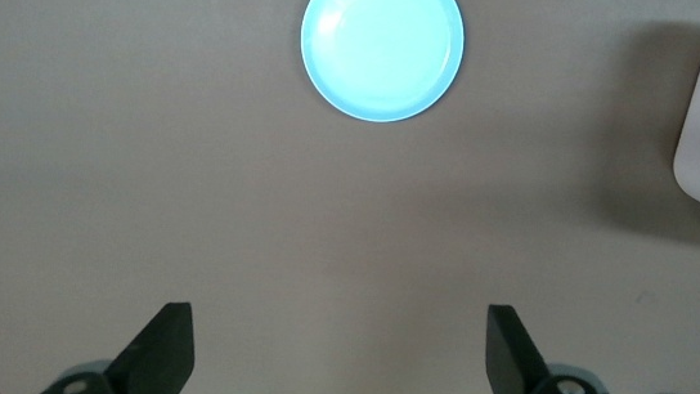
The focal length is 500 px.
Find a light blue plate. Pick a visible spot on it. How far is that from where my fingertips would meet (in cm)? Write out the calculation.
Where the fingertips would meet: pixel (339, 333), depth ≈ 16.4 cm
Light blue plate: pixel (382, 30), depth ≈ 57.9 cm
Ahead = object depth - fingertip depth = 57.9 - 16.4 = 41.5 cm
Right of the fingertips ≈ 2.4 cm
Down from the fingertips ≈ -19.5 cm
Distance = √(ahead² + right² + down²) = √(41.5² + 2.4² + (-19.5)²) = 45.9 cm
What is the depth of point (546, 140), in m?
0.600
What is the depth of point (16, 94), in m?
0.610
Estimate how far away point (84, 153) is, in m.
0.621
